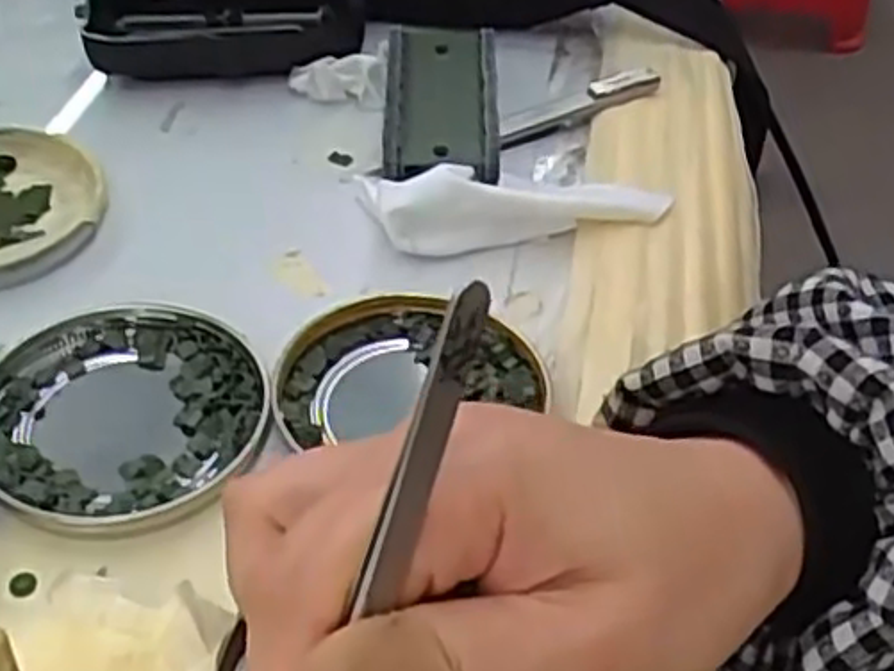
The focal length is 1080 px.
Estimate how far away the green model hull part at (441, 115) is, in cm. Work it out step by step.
Opposite edges: (403, 26), (403, 180)
True span ≈ 6.1 cm
Span in the image = 180 − 26 = 154 px
Depth = focal length × true span ÷ span in the image = 1080 × 6.1 ÷ 154 = 42.8 cm
